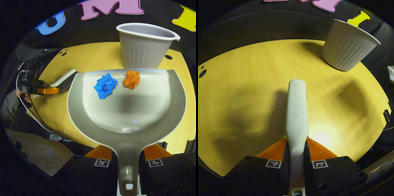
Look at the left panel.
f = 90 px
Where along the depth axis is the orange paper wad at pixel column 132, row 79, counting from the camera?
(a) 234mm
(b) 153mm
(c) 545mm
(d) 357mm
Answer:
b
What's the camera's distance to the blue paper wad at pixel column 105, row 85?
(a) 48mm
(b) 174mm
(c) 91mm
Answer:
b
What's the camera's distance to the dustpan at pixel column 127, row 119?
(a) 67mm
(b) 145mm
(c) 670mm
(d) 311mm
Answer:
b
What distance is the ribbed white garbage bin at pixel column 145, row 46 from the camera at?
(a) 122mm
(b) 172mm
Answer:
b
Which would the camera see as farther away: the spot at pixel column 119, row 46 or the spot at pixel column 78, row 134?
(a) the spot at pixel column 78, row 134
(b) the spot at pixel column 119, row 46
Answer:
b
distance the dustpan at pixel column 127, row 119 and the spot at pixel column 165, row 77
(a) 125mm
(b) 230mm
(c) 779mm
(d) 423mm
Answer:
a
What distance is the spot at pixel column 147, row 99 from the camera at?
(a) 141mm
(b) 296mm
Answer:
a
